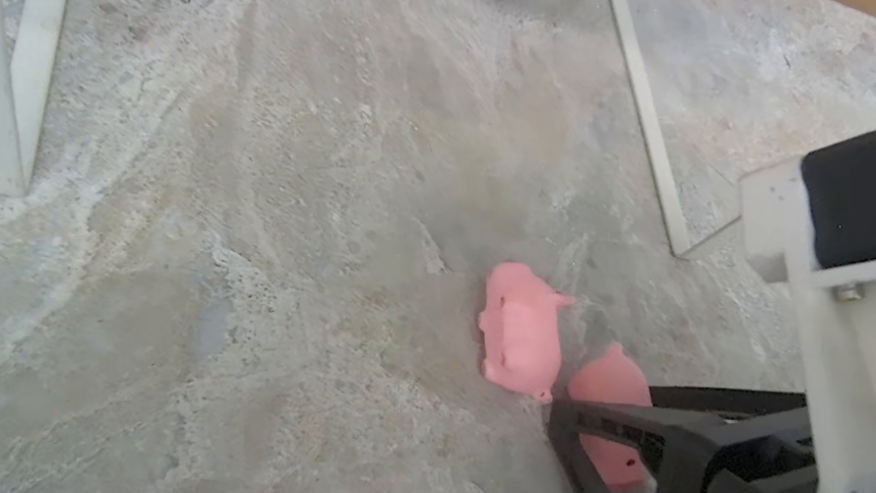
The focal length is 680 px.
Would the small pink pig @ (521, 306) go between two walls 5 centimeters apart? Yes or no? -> yes
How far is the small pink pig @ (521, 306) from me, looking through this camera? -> 10 inches
